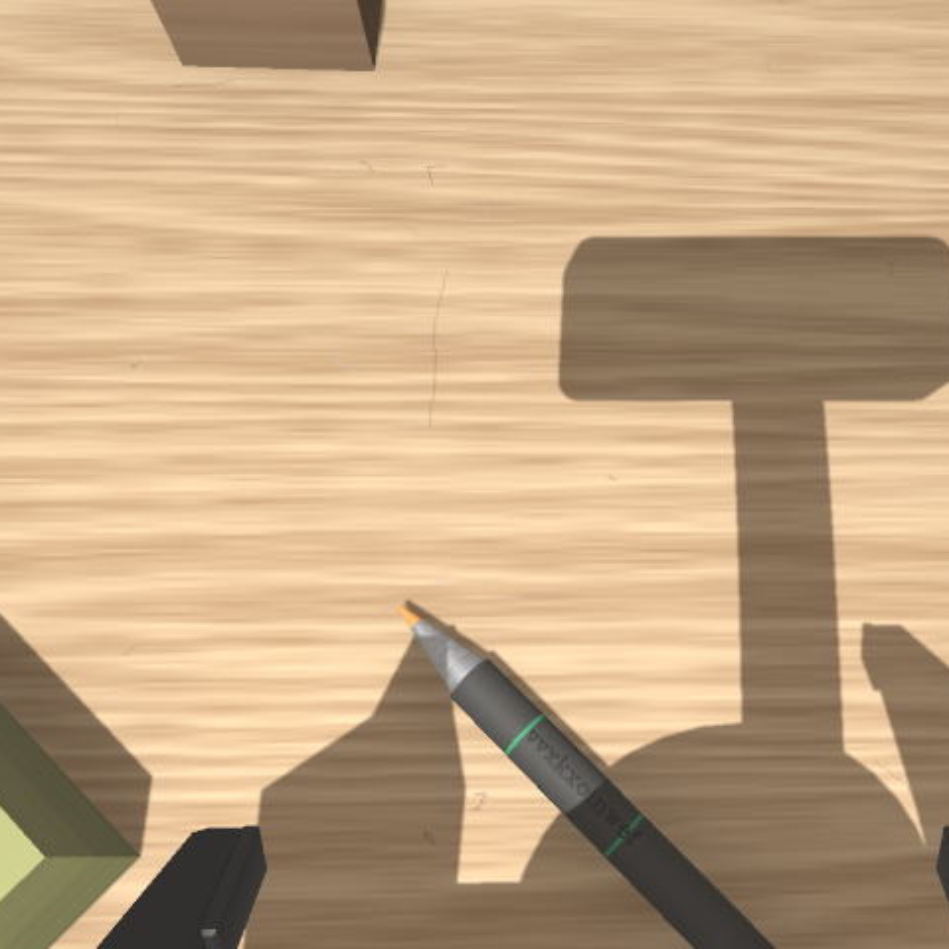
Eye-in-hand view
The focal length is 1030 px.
What would it take, sideways and vertically, for the arm to point at pixel (517,380) (inches)? Left: 0.8 inches, then up: 0.0 inches.
Say how far the tool tip is from the marker located at (588,797). [inches] 3.6 inches.
How far should the end effector advance along its axis to be level with pixel (517,380) (inches)? 5.8 inches.
